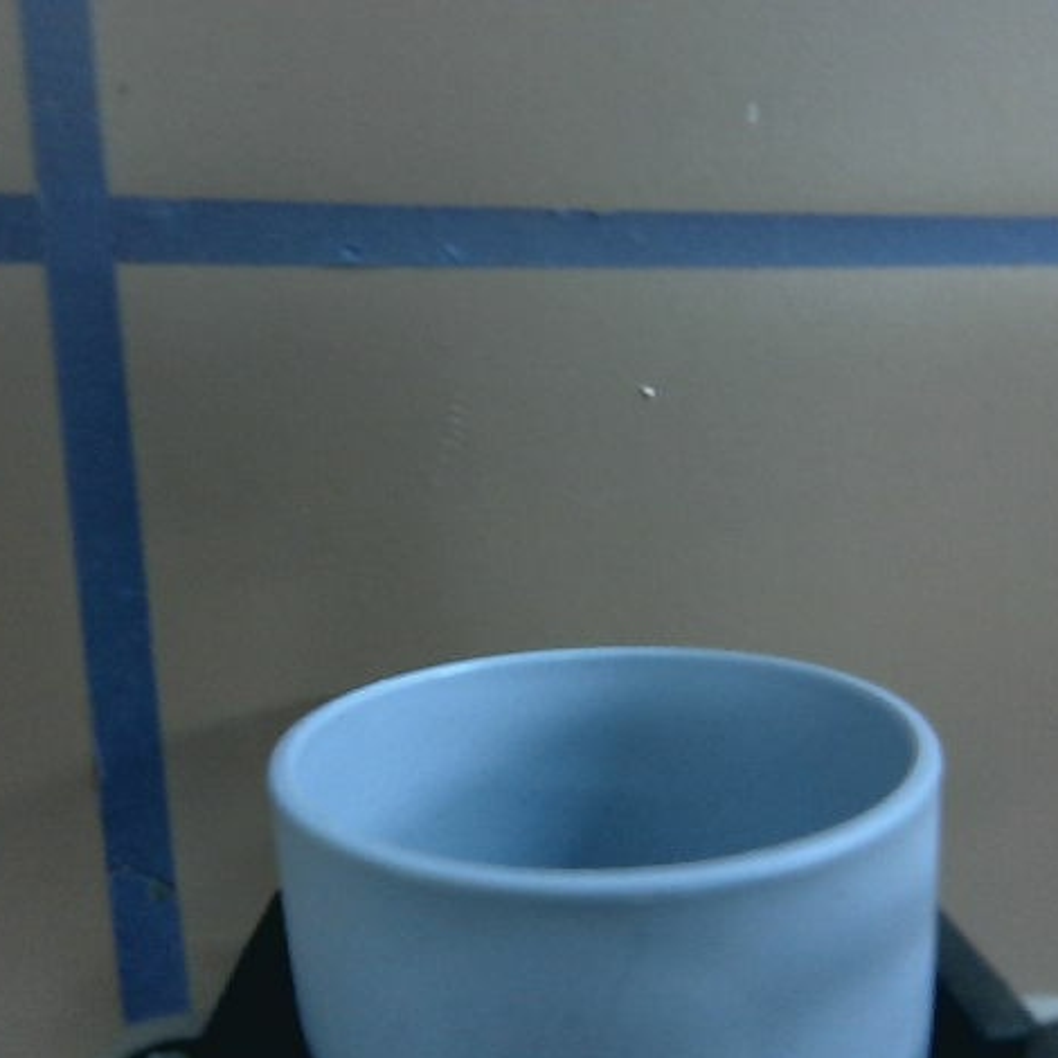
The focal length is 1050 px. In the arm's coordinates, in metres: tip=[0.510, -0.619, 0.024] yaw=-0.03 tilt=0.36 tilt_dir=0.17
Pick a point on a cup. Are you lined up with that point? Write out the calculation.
Cup: pixel (626, 786)
Going straight down, the gripper lands at: (533, 869)
Offset right in the picture ≈ 0.007 m
Offset up in the picture ≈ 0.019 m
Picture right, in the arm's axes = (cos(yaw), sin(yaw)) = (cos(-0.03), sin(-0.03)) = (1.000, -0.030)
Picture up, in the arm's axes = (-sin(yaw), cos(yaw)) = (0.030, 1.000)
Move = offset right * picture right + offset up * picture up = 0.007 * (1.000, -0.030) + 0.019 * (0.030, 1.000) = (0.008, 0.019) m
Target = tip + move = (0.510, -0.619) + (0.008, 0.019) = (0.518, -0.600) m
Distance to move = sqrt(0.008^2 + 0.019^2) = 0.021 m
Lined up (within 0.02 m)? 0.021 >= 0.02, so no
